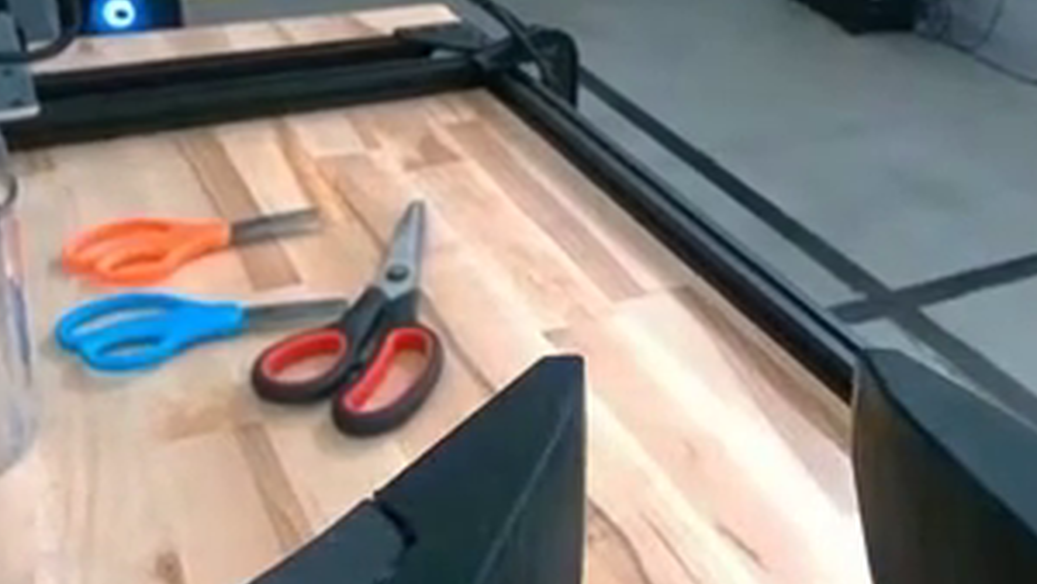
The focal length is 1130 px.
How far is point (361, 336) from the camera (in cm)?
49.6
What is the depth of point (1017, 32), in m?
3.600
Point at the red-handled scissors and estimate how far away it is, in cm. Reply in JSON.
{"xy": [361, 364], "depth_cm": 48.0}
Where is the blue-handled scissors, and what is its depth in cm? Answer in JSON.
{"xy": [126, 330], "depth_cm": 49.5}
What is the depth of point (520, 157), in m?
0.691
